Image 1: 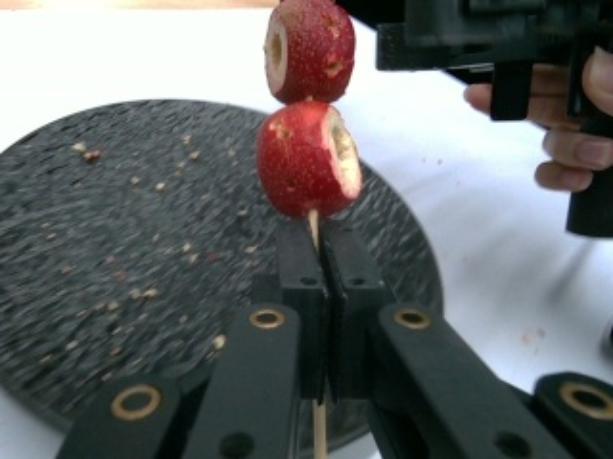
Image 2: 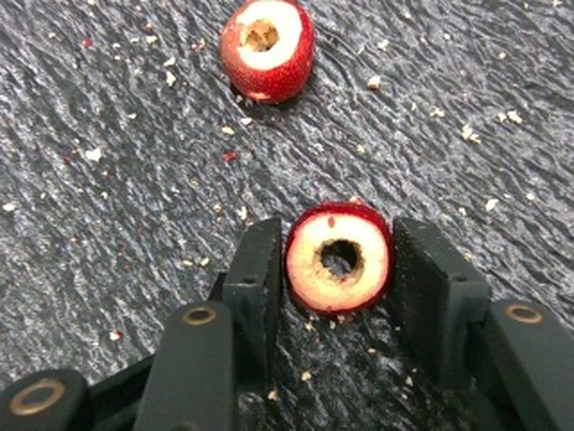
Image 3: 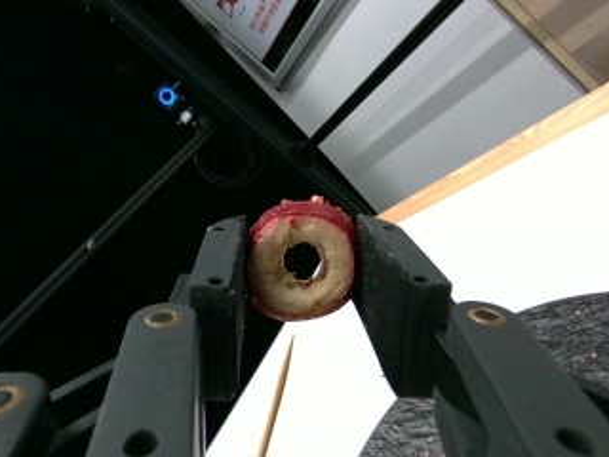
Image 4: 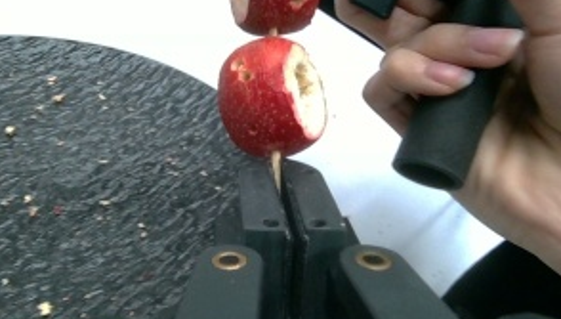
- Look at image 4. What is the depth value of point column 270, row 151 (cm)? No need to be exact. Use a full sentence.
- The range from the camera to point column 270, row 151 is 11cm.
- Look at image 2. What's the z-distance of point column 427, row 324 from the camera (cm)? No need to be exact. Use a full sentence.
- Relative to the camera, point column 427, row 324 sits at a depth of 8cm.
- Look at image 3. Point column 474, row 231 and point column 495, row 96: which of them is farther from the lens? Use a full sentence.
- Of point column 474, row 231 and point column 495, row 96, the one farther from the camera is point column 495, row 96.
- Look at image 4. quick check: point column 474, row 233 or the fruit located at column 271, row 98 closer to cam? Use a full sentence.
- Of point column 474, row 233 and the fruit located at column 271, row 98, the one in front from the camera's view is the fruit located at column 271, row 98.
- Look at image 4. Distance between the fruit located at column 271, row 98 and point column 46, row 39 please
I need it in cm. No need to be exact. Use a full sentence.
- In the real scene, the fruit located at column 271, row 98 and point column 46, row 39 are separated by 18cm, point to point.
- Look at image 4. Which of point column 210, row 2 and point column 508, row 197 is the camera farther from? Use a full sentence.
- Ranking point column 210, row 2 and point column 508, row 197 by depth, the farther comes out as point column 210, row 2.
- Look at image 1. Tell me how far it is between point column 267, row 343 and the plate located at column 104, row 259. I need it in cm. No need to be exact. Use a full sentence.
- A straight line from point column 267, row 343 to the plate located at column 104, row 259 would be 13cm long.
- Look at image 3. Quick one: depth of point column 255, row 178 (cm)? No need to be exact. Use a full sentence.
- The range from the camera to point column 255, row 178 is 158cm.
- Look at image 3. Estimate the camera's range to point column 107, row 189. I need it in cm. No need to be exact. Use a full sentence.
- Seen from the camera, point column 107, row 189 lies at a depth of 130cm.
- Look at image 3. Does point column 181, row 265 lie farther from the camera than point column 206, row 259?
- yes
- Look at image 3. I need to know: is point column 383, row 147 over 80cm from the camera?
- yes
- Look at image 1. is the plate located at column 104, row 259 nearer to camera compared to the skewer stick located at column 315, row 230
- no
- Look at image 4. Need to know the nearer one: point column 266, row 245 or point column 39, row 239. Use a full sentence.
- Checking point column 266, row 245 against point column 39, row 239, the one with less depth is point column 266, row 245.
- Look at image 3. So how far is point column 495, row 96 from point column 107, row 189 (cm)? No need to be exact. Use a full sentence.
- Point column 495, row 96 and point column 107, row 189 sit about 130cm from each other.
